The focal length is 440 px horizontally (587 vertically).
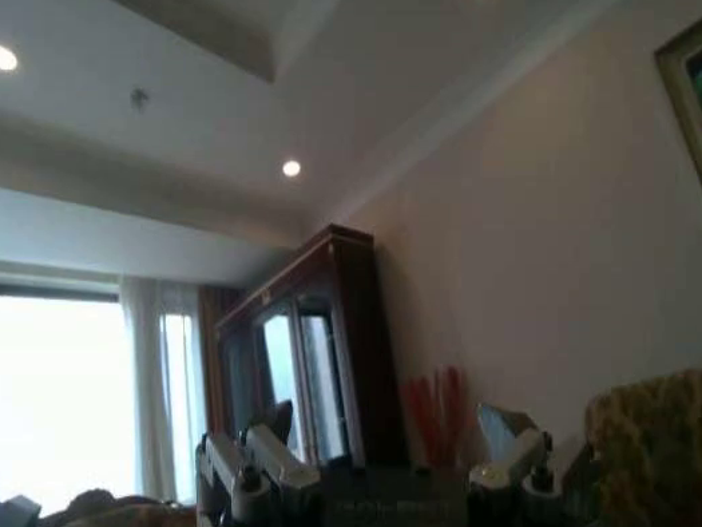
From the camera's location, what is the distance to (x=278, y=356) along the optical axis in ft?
10.529

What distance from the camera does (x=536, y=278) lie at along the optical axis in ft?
7.694

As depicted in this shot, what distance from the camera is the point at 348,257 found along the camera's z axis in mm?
2953

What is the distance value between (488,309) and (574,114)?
0.913m

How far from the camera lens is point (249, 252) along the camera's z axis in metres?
3.608

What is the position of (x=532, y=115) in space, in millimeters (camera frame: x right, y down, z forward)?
(1026, -626, 2450)

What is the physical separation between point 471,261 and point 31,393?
3205 millimetres

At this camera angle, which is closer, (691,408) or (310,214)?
(691,408)

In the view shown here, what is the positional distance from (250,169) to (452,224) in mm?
1447

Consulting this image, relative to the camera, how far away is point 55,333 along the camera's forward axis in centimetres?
338.0

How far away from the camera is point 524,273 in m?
2.397

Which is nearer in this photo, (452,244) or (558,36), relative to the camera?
(558,36)

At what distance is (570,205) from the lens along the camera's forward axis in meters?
2.258

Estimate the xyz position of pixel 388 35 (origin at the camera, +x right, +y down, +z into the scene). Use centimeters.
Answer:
(20.0, -92.5, 236.6)

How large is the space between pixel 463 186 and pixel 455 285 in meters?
0.469

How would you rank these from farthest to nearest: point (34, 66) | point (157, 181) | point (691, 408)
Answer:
point (157, 181), point (34, 66), point (691, 408)

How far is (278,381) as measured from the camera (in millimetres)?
3174

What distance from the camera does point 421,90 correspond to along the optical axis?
276.2 cm

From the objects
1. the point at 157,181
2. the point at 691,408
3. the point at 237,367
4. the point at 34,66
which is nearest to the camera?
the point at 691,408

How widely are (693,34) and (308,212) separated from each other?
269.1cm

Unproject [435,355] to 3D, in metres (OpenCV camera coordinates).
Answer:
(0.534, 0.438, 2.763)

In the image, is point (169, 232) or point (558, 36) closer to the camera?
point (558, 36)

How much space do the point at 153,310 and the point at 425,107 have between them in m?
2.589
